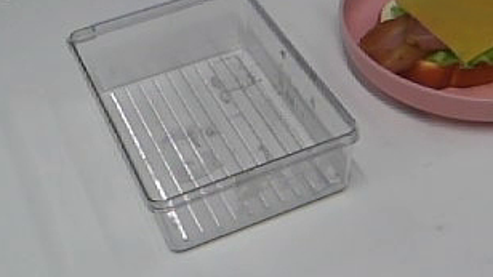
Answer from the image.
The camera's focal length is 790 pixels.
### Does moving the cheese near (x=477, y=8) to the image centre require increasing its x-coordinate?
A. yes
B. no
B.

### If you were moving the cheese instead, would you move it left or right, as the camera sees it, to put it dead centre?
A. right
B. left
B.

